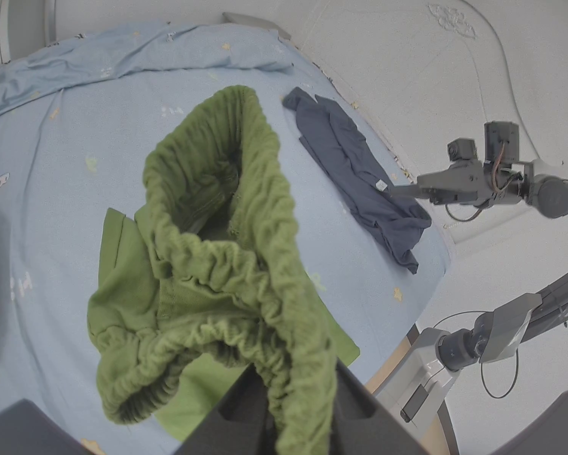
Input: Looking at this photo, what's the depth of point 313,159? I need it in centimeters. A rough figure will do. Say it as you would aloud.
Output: Forty-eight centimetres
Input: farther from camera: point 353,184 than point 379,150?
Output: No
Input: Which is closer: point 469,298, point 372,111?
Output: Point 469,298
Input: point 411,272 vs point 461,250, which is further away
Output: Point 461,250
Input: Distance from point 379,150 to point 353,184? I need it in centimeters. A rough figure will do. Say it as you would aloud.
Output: Thirty-two centimetres
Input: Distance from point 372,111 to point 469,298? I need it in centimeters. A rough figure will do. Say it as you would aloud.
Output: Eighty-eight centimetres
